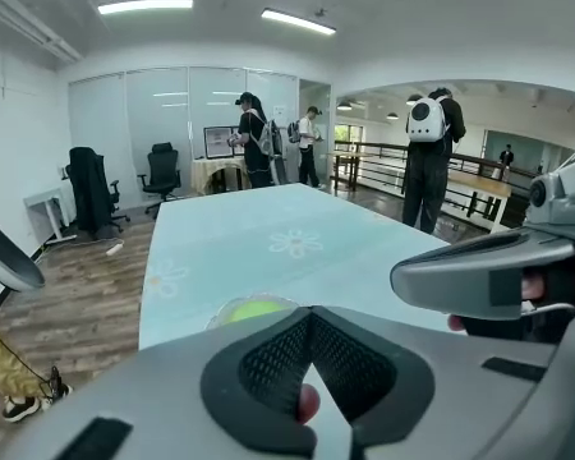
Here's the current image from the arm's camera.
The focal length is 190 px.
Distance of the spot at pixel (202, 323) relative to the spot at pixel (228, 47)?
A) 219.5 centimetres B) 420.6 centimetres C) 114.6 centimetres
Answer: B) 420.6 centimetres
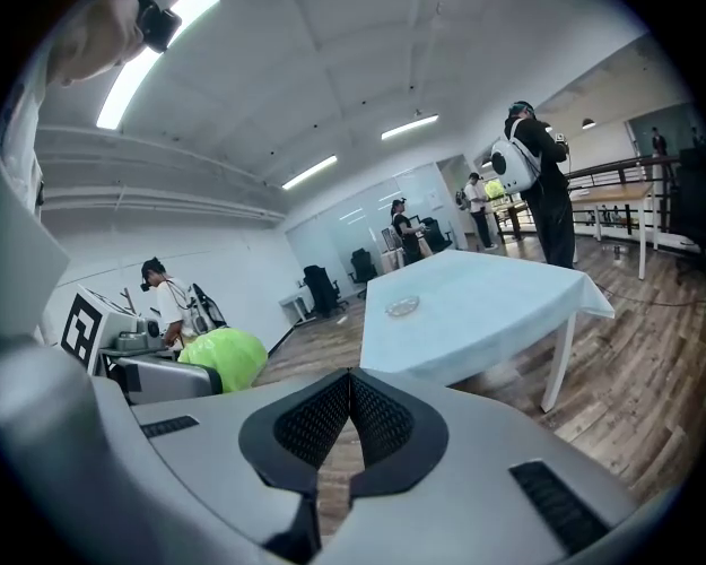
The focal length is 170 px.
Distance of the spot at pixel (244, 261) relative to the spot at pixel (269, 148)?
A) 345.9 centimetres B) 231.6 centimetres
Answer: B) 231.6 centimetres
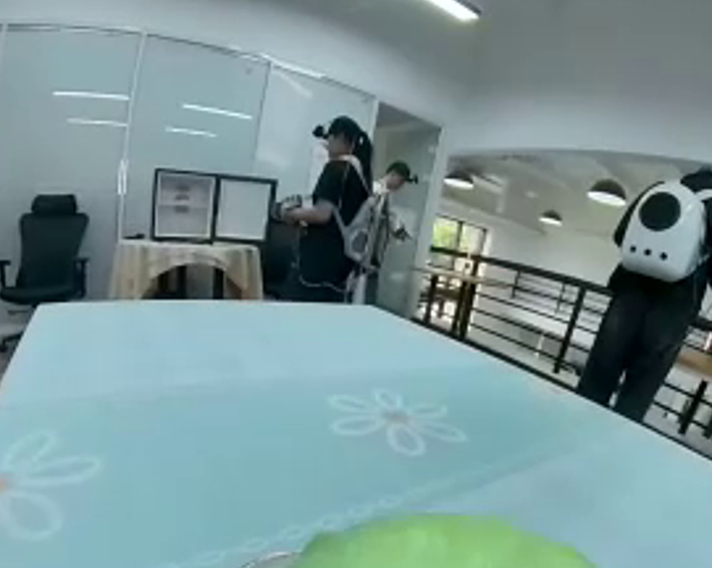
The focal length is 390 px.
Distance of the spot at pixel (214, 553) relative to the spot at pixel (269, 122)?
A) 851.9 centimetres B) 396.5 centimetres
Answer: B) 396.5 centimetres
